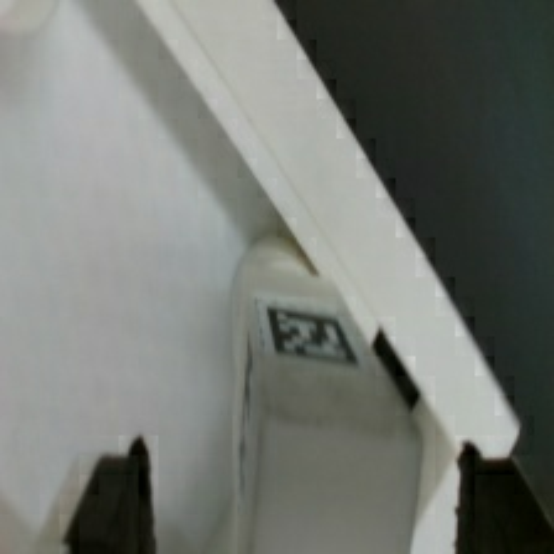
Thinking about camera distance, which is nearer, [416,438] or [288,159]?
[416,438]

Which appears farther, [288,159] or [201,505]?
[201,505]

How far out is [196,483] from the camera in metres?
0.168

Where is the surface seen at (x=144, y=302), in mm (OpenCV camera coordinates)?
(-54, 7, 154)

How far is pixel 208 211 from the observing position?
0.153 m

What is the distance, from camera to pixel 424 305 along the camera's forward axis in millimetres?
139

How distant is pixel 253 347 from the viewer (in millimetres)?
91

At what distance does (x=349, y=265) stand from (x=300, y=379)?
57 mm

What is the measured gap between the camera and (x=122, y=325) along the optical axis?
0.154m

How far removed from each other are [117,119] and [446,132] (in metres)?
0.130

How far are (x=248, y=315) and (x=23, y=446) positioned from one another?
111 mm

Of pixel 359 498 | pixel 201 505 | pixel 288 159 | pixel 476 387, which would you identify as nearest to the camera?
pixel 359 498

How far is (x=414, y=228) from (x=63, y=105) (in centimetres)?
13.9

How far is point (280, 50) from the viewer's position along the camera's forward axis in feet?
0.395

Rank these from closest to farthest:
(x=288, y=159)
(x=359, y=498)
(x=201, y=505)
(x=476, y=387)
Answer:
1. (x=359, y=498)
2. (x=288, y=159)
3. (x=476, y=387)
4. (x=201, y=505)

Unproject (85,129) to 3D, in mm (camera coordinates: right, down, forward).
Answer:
(-71, -29, 142)

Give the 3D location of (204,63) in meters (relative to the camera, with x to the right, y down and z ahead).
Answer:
(-0.023, -0.036, 0.119)

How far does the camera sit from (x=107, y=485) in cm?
7.4

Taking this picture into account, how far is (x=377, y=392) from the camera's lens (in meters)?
0.084

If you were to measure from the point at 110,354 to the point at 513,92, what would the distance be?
0.577 feet

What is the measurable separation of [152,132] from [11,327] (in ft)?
0.224

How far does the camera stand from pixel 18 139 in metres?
0.140

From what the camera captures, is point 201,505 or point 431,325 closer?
point 431,325
